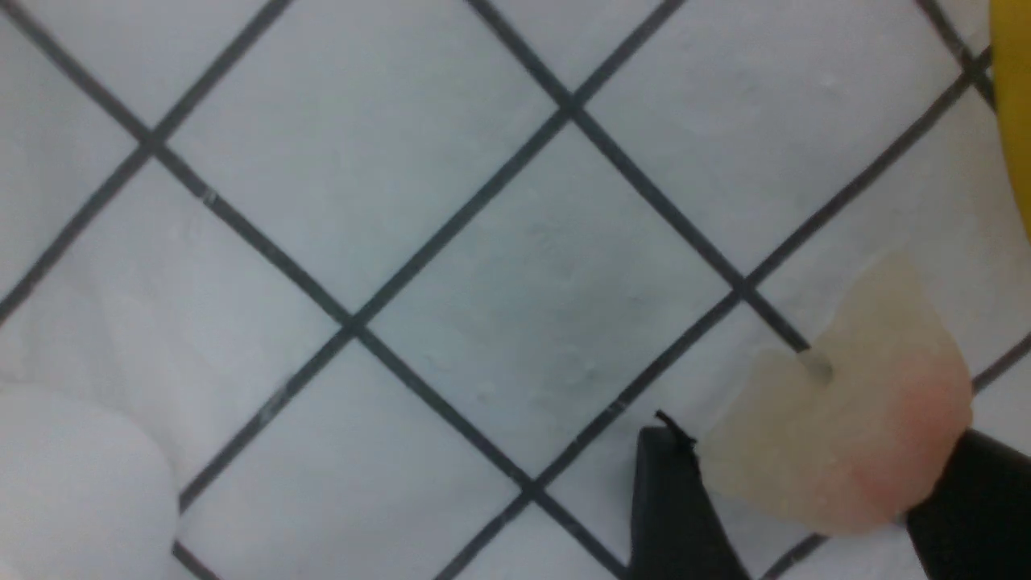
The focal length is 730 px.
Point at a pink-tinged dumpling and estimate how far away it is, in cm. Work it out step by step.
Position in the image: (838, 451)
Edges: (748, 503), (952, 338)
Size in the image = sqrt((952 - 748)**2 + (503 - 338)**2) = 262 px
True size ~ 4.4 cm
Depth = focal length * true size / size in the image = 730 * 4.4 / 262 = 12.3 cm
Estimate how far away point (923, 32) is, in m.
0.12
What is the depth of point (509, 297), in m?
0.12
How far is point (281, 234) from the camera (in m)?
0.12
